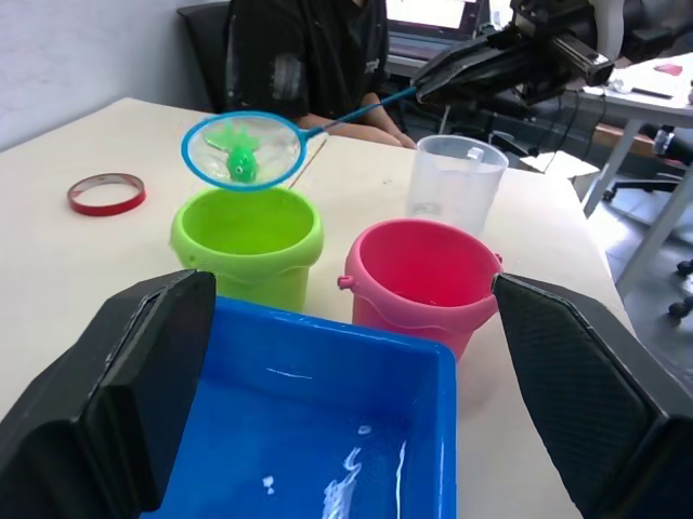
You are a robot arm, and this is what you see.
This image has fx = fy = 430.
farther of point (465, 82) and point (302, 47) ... point (302, 47)
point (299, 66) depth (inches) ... 34.8
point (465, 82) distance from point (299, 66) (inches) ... 28.3
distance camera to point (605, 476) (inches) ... 2.4
